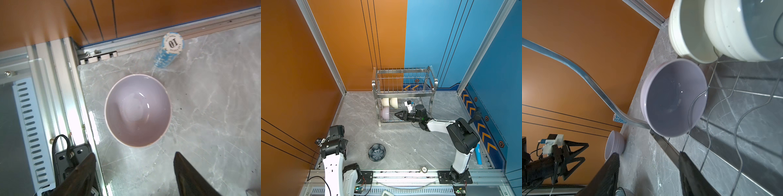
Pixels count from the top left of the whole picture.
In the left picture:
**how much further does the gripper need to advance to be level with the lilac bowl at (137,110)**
14.0 cm.

